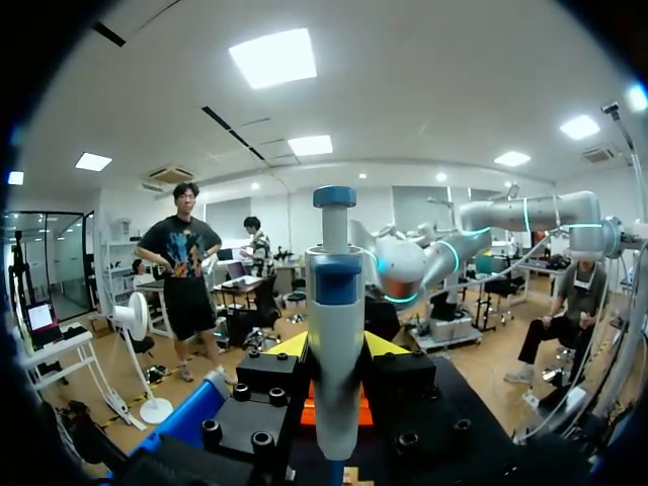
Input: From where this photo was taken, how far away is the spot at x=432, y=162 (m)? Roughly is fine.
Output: 3.5 metres
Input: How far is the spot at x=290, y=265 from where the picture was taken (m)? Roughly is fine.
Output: 4.2 metres
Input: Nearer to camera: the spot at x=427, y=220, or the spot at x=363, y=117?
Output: the spot at x=363, y=117
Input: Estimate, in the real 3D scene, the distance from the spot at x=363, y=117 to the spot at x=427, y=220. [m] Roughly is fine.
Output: 3.7 metres
